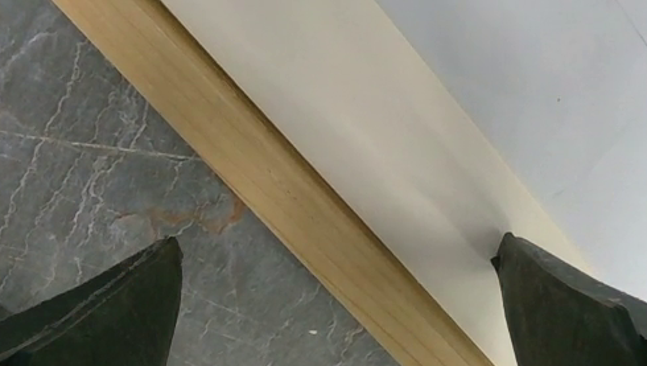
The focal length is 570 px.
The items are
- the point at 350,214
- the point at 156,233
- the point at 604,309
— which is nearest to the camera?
the point at 604,309

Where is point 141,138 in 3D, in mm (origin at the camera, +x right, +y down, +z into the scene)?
(-50, -12, 159)

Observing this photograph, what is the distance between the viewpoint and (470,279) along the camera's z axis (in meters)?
0.15

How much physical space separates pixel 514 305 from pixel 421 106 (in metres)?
0.05

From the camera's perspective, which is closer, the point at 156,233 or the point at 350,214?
the point at 350,214

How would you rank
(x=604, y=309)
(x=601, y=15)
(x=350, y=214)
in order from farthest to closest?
(x=350, y=214), (x=601, y=15), (x=604, y=309)

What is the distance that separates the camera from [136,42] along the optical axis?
13.4 cm

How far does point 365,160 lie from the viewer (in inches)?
5.64

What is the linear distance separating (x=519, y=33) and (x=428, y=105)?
2.6 centimetres

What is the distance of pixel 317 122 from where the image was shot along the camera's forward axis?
5.55 inches

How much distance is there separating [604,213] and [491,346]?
1.89 inches

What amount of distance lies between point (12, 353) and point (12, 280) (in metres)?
0.12

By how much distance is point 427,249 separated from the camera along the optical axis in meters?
0.15

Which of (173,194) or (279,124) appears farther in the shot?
(173,194)

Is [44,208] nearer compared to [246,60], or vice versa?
[246,60]

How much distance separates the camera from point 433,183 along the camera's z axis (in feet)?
0.47

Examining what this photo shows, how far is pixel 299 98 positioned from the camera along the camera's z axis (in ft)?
0.46

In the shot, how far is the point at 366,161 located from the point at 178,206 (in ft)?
0.19

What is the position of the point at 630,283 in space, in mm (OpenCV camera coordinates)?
(81, 27, 148)

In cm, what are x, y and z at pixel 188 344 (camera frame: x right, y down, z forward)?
(-4.3, 5.1, 18.4)

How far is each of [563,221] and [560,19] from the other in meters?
0.05

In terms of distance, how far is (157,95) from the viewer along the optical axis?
0.14 m

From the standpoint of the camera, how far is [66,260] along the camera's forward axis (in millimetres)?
179
